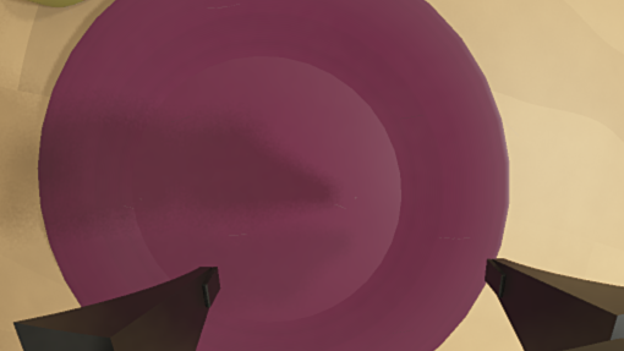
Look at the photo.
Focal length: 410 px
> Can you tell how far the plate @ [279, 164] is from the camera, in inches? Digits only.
7.8
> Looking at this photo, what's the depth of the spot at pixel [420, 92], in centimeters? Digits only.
18.2
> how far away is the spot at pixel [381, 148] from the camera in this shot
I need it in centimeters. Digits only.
19.5
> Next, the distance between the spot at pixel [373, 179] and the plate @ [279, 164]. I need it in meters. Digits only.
0.047
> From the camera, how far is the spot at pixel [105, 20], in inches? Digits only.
6.7
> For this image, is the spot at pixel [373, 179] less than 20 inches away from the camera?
Yes.
